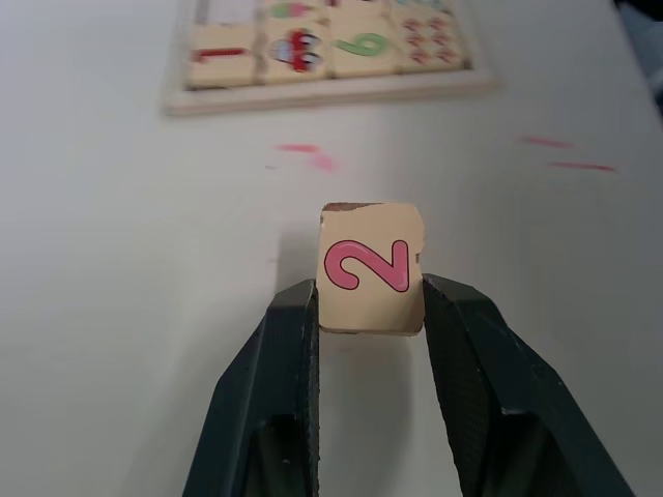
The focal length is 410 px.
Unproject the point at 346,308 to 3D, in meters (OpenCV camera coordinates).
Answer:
(0.003, 0.014, 0.096)

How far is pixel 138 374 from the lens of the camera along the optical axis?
106 millimetres

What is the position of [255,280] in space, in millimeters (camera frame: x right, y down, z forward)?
(-22, 9, 120)

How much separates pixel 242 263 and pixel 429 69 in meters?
0.107

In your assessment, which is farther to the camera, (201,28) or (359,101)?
(201,28)

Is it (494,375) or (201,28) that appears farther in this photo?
(201,28)

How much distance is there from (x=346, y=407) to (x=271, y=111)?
11.0 centimetres

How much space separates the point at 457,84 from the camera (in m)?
0.158

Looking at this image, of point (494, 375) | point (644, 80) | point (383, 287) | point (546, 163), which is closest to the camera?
point (494, 375)

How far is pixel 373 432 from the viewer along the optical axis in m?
0.098

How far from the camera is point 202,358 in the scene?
4.25 inches

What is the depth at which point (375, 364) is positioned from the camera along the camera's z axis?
10.6 centimetres

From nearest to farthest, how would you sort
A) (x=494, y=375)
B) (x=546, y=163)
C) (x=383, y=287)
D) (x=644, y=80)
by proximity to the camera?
(x=494, y=375)
(x=383, y=287)
(x=546, y=163)
(x=644, y=80)

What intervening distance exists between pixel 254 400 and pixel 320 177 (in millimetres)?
91

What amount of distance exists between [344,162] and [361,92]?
0.034 meters

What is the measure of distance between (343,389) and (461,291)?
4.0cm

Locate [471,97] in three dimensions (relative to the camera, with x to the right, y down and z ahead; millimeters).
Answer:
(54, -58, 157)

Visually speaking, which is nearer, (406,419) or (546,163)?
(406,419)

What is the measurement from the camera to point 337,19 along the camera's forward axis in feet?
0.577

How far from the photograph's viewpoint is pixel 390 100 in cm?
15.7

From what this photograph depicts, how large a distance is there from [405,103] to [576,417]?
12.7 cm

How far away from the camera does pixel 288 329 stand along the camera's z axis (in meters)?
0.074

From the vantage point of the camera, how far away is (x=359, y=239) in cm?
10.2
